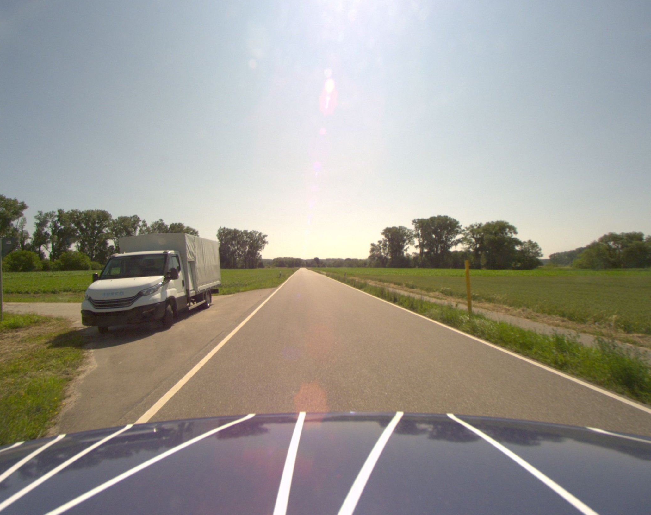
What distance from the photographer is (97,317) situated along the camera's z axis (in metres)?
6.40

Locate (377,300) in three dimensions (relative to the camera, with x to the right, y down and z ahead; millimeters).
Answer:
(2475, 2149, 14379)

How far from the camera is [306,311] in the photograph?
34.0 ft

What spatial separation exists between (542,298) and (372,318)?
13212mm

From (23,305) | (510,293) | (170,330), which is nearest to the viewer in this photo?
(170,330)

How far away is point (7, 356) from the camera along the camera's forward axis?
224 inches

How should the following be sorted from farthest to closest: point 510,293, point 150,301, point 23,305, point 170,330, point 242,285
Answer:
point 242,285
point 510,293
point 23,305
point 170,330
point 150,301

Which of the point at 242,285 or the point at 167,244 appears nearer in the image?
the point at 167,244

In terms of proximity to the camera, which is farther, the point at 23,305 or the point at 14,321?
the point at 23,305

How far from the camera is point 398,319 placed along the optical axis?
9432 millimetres

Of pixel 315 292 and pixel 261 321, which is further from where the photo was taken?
pixel 315 292

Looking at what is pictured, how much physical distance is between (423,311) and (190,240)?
331 inches

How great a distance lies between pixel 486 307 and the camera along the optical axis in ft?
45.6

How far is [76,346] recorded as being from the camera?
623cm

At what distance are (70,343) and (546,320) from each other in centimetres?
1453

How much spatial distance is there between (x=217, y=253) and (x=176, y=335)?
6.10 m

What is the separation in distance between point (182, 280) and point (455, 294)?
16.3 meters

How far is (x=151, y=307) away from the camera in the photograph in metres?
6.77

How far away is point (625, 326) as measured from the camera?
30.3 feet

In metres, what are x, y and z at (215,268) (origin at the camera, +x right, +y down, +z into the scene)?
(-4.94, 0.51, 12.40)

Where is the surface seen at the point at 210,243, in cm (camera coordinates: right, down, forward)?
(-495, -59, 1190)

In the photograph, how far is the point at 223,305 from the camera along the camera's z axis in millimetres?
12700

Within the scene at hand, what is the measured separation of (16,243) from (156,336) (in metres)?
5.73
